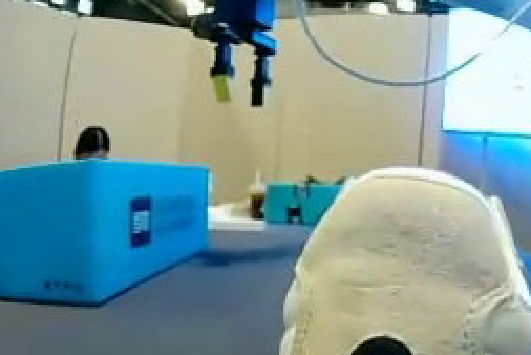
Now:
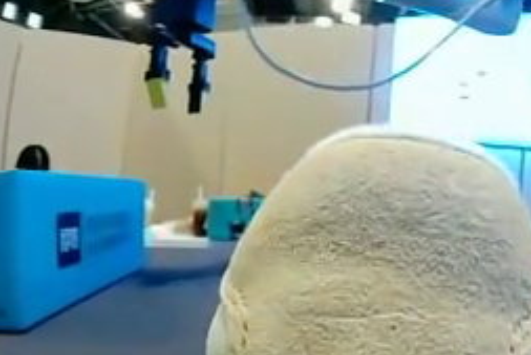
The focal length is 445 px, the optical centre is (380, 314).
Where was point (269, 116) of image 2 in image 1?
[325, 103]
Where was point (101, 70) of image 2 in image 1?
[156, 55]
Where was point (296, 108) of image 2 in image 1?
[354, 102]
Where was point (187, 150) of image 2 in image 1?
[244, 133]
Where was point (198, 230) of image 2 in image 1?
[255, 212]
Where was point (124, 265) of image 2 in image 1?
[189, 246]
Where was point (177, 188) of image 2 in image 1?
[234, 170]
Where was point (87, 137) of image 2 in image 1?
[143, 119]
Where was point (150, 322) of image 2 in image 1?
[217, 299]
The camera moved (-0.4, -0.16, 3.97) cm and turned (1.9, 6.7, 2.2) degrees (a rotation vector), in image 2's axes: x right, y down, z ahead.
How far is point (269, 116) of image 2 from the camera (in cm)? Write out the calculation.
Match in image 1: (325, 103)
Lens distortion: too large to triangulate
Depth ~ 219.8 cm
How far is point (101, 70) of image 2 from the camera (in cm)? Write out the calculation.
Match in image 1: (156, 55)
Lens distortion: too large to triangulate
Depth ~ 194.0 cm
